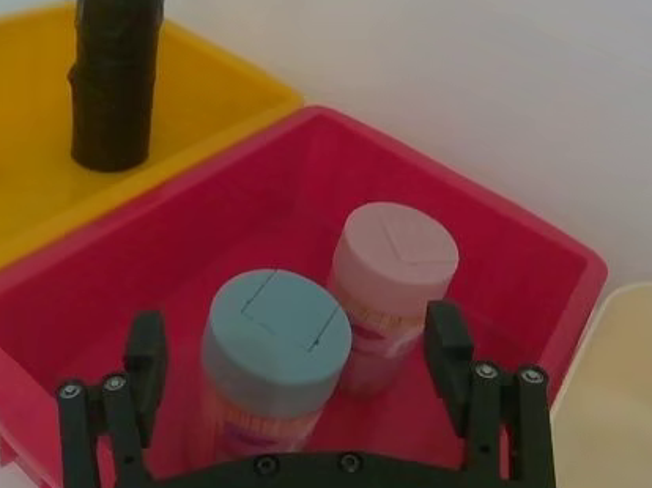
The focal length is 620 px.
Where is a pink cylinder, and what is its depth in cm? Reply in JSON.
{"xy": [397, 255], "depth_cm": 25.6}
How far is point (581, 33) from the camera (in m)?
0.342
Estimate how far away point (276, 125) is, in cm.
34.4
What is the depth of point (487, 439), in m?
0.130
